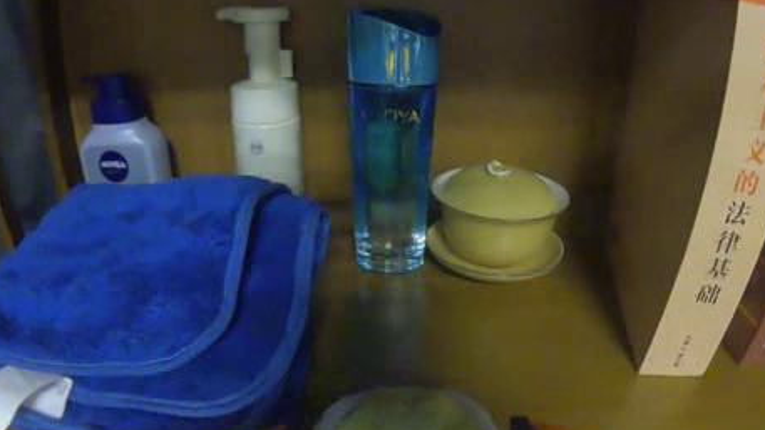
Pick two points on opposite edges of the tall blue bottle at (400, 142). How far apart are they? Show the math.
Real size ≈ 5.0 cm
Opposite edges: (351, 141), (433, 143)
Apparent size = sqrt((433 - 351)^2 + (143 - 141)^2) = 82 px
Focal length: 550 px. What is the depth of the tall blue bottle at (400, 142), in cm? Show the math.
Depth = focal length * real size / apparent size = 550 * 5.0 / 82 = 33.5 cm
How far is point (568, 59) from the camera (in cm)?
36.1
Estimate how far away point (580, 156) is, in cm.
39.8
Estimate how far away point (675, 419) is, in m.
0.231
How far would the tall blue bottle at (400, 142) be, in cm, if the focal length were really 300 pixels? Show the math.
Depth = focal length * real size / apparent size = 300 * 5.0 / 82 = 18.3 cm
